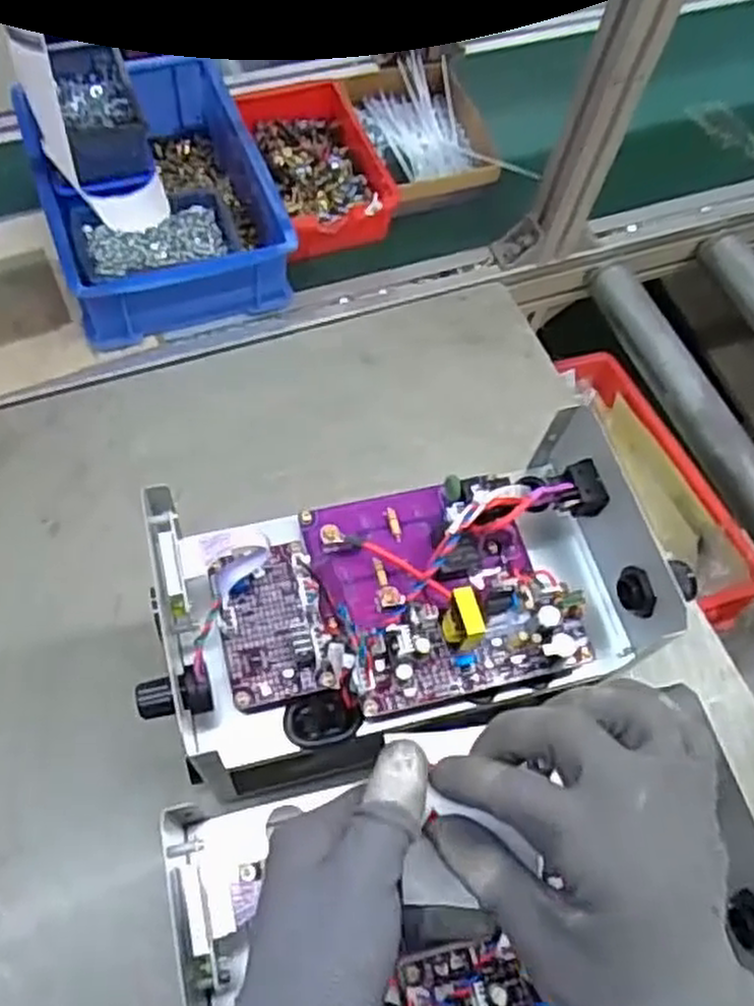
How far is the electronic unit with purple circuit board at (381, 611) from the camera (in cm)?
47.5
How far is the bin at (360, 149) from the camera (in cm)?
84.1
